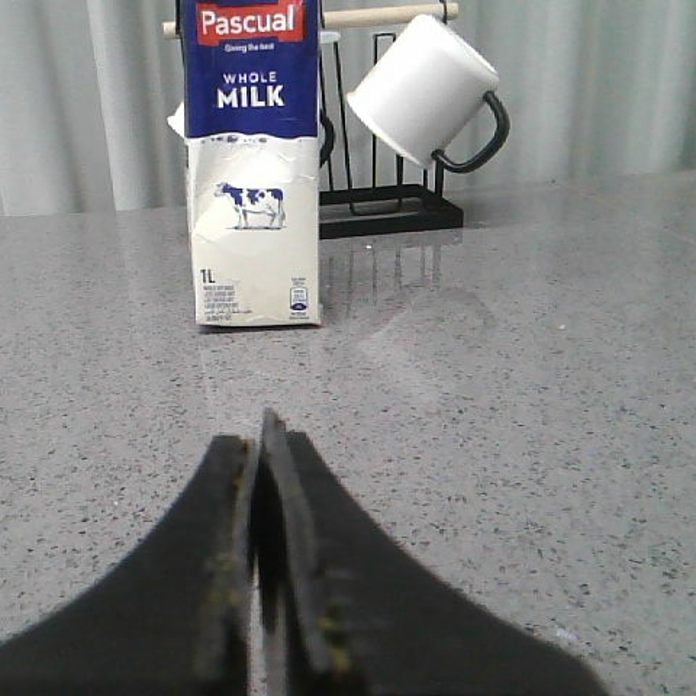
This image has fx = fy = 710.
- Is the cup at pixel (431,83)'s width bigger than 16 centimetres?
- no
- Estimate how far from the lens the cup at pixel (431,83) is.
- 53.6 centimetres
